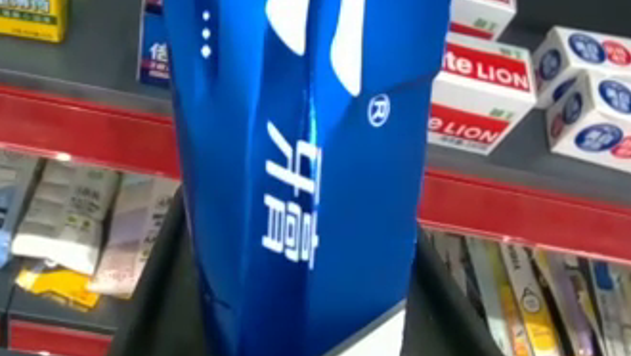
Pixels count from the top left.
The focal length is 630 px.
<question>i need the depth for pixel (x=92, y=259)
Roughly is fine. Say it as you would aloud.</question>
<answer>sixty-nine centimetres</answer>
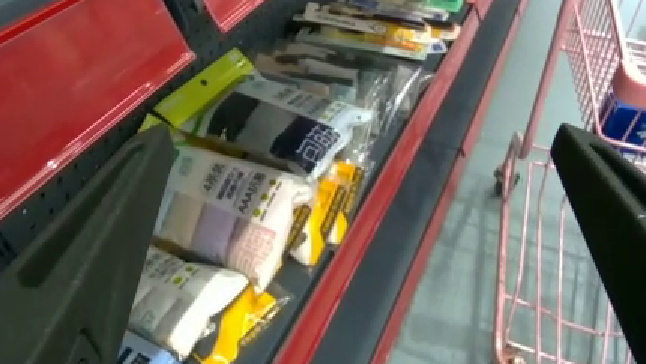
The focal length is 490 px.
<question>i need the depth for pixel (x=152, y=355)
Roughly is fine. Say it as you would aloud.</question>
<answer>forty-six centimetres</answer>
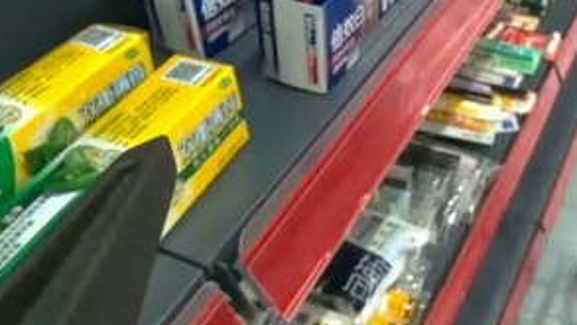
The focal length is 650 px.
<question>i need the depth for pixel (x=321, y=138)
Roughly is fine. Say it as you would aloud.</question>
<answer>thirty-three centimetres</answer>
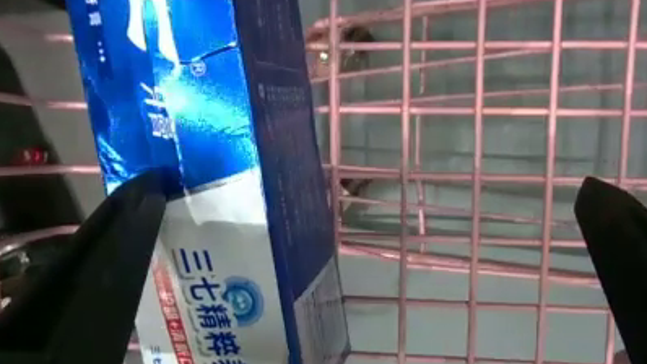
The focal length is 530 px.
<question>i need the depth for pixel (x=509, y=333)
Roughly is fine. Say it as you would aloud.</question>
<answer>seventy-seven centimetres</answer>
